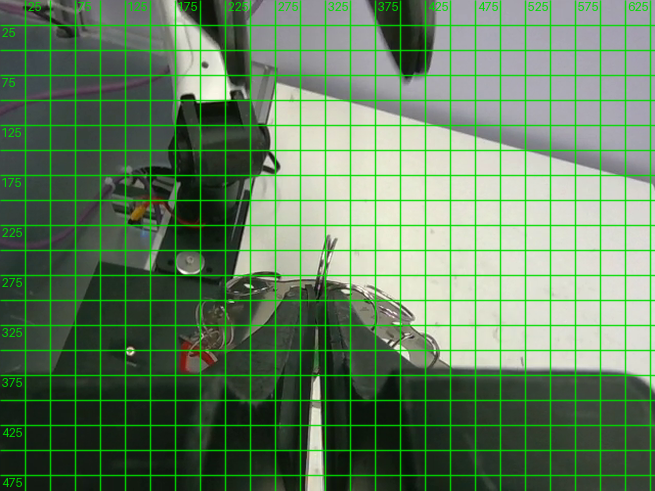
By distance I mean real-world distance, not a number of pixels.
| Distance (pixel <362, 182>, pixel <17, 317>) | 422 millimeters |
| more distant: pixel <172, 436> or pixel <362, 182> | pixel <362, 182> |
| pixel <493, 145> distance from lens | 746 millimeters |
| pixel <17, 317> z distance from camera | 397 millimeters |
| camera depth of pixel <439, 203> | 631 millimeters |
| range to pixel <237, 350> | 92 millimeters |
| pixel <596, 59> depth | 640 millimeters |
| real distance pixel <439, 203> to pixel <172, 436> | 627 millimeters |
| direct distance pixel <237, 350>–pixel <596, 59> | 743 millimeters |
